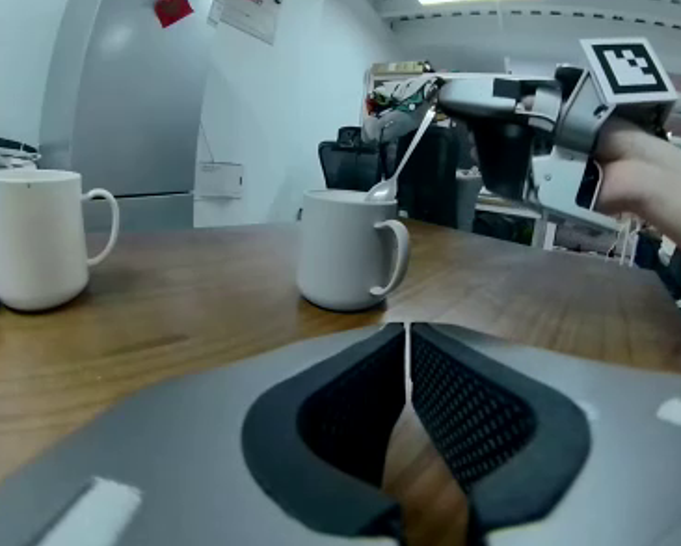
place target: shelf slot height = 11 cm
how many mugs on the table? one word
Two
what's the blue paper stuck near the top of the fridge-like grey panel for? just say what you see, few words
It's red, not blue; purpose unclear
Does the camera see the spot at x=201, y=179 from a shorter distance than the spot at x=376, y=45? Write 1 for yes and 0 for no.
1
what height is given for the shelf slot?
The shelf slot height is given as 11 cm.
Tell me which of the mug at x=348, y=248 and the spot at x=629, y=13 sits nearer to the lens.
mug at x=348, y=248
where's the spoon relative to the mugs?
The spoon is dipping into the top of the mug on the right.
